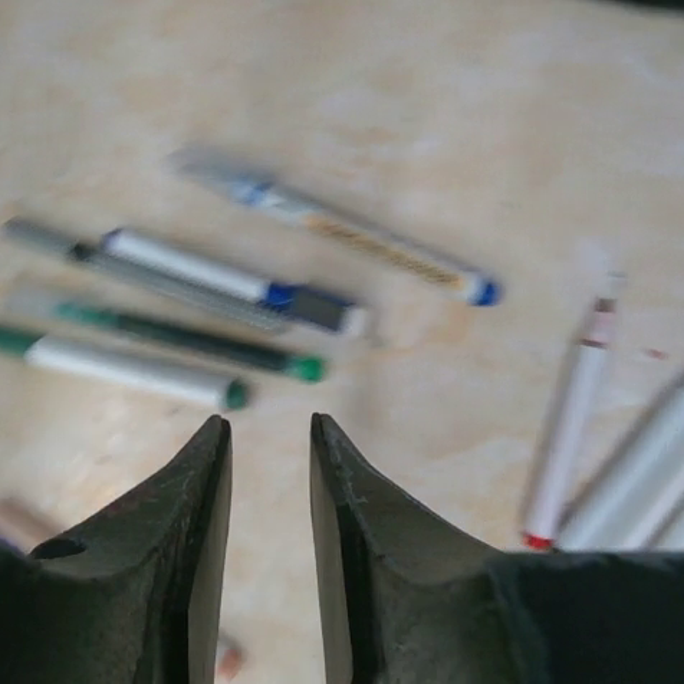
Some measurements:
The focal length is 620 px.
<question>Checking alignment with the green-ended pen at (39, 302): does the arm go left or right? Reply in plain English.</question>
<answer>left</answer>
<question>So how far away from us is the green-ended pen at (39, 302) in this picture? Reply in plain English.</question>
<answer>Roughly 26.7cm from the viewpoint.</answer>
<question>From fingertips to the white pen at (594, 529), what's the distance? Reply in plain English.</question>
<answer>Something like 13.0cm.</answer>
